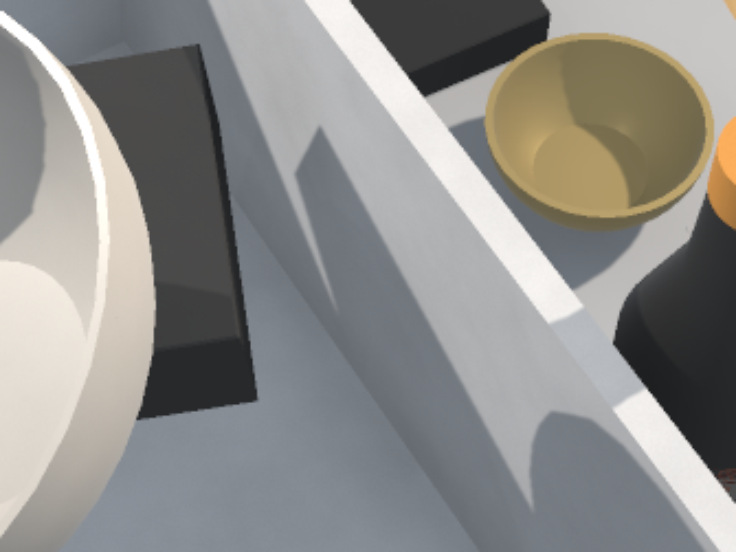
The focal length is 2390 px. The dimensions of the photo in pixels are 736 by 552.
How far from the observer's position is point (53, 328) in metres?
0.68

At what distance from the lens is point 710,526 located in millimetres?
633

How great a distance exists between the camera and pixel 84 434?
581 mm

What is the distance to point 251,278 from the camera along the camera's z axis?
86.9 cm

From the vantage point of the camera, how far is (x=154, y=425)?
834 millimetres
